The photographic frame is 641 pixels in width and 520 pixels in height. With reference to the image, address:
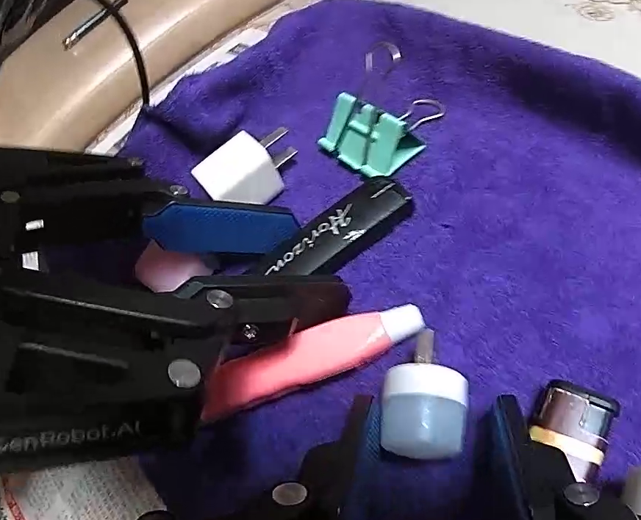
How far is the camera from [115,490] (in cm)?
15.1

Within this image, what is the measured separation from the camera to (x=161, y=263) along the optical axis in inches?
6.85

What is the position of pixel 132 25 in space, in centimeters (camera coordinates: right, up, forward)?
(-17.1, 19.7, 32.7)

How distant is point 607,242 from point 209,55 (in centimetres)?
31.3

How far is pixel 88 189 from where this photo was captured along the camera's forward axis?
5.62 inches

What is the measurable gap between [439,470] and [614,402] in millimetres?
54

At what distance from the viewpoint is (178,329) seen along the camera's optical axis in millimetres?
103

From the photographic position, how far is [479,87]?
18.8cm

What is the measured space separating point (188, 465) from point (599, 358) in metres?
0.140

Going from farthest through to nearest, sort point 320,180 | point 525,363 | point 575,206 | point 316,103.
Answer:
point 316,103 > point 320,180 > point 575,206 > point 525,363

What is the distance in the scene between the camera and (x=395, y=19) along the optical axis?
21.0cm

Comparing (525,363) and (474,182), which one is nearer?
(525,363)

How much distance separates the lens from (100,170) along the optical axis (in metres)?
0.159

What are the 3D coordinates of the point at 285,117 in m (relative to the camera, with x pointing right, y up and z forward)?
(-0.020, 0.073, 0.226)

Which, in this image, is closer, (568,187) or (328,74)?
(568,187)

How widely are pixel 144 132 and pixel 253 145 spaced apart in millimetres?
72

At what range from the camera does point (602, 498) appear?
61 mm

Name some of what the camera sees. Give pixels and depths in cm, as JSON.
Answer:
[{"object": "brown cylinder", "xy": [573, 418], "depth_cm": 10.1}, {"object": "small white-and-blue USB plug", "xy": [424, 410], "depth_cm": 10.3}, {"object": "pink tube", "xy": [323, 355], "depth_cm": 13.6}, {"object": "beige cushion", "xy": [206, 6], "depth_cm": 32.5}]
